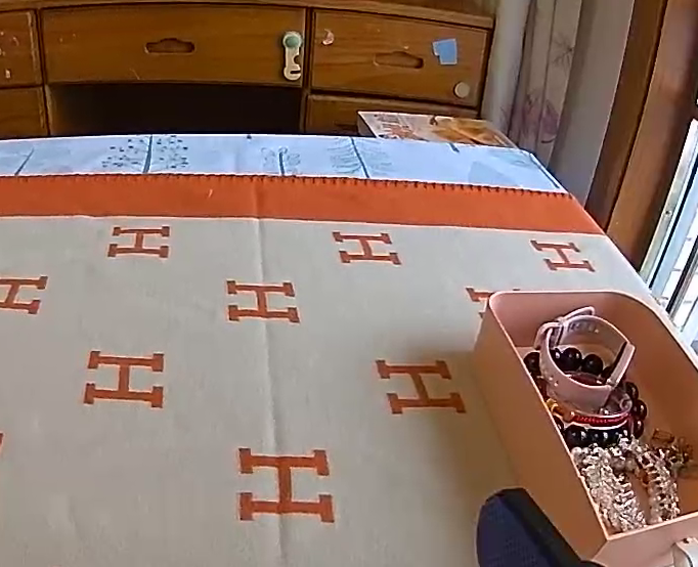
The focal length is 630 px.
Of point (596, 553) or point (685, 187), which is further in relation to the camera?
point (685, 187)

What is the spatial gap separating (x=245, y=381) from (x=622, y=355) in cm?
22.6

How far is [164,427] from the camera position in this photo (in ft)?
1.039

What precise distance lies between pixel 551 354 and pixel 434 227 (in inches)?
7.58

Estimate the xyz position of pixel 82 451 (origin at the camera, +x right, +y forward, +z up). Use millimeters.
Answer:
(-134, 293, -87)

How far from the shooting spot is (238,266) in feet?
1.459

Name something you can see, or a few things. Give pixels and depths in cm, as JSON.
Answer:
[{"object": "orange-and-cream blanket", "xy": [190, 399], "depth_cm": 33.5}, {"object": "pink tray", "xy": [518, 379], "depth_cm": 32.8}, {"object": "wooden desk", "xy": [190, 41], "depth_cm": 104.7}]

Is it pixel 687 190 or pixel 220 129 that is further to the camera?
pixel 220 129

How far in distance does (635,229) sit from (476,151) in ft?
1.652

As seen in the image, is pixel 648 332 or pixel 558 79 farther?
pixel 558 79

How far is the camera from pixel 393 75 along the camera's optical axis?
112.1 centimetres

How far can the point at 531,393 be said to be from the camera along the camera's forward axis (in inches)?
12.33

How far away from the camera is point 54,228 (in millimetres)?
459

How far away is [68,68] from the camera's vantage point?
104.2cm

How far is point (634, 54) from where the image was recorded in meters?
0.894

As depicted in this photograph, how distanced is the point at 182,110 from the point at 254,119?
139mm

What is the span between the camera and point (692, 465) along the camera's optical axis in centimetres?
32.8

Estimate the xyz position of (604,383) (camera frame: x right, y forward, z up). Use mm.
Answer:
(160, 365, -58)
